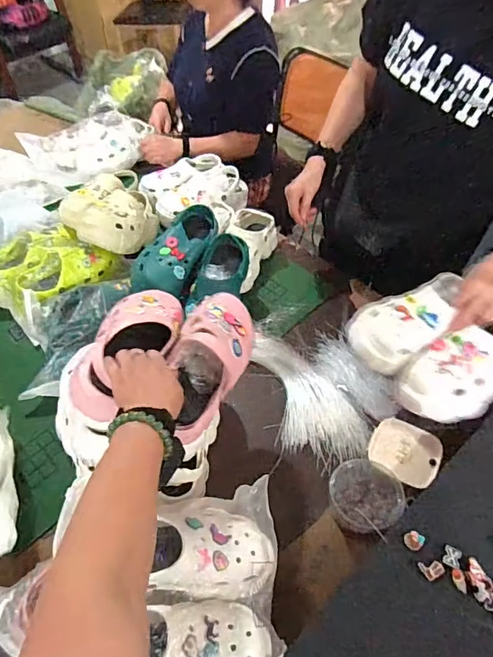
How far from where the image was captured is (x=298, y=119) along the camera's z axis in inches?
72.98

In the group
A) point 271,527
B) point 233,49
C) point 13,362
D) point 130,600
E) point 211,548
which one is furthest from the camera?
point 233,49

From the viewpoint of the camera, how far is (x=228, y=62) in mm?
1392

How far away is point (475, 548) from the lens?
2.100 ft

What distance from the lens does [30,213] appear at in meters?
1.172

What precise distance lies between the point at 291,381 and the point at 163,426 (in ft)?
1.578

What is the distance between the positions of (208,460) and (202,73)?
3.832 feet

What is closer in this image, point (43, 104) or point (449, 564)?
point (449, 564)

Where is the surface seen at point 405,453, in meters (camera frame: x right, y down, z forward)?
(0.268, 0.215, 0.793)

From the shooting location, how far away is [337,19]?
2238mm

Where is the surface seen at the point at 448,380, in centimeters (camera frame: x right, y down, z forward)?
(32.1, 8.6, 76.7)

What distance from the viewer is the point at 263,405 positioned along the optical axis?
900 millimetres

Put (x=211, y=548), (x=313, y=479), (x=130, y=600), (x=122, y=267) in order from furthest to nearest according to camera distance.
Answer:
(x=122, y=267) → (x=313, y=479) → (x=211, y=548) → (x=130, y=600)

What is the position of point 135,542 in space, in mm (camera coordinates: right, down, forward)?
(-88, 171, 349)

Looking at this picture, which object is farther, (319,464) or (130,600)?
(319,464)

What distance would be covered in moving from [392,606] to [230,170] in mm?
1050

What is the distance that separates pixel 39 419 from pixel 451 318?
76.4 cm

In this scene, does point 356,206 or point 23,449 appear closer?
point 23,449

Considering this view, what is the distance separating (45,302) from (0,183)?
638mm

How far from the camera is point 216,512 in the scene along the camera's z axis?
25.06 inches

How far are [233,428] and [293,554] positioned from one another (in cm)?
24.4

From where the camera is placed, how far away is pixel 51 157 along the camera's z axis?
4.606 feet

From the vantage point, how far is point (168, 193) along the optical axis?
1223mm
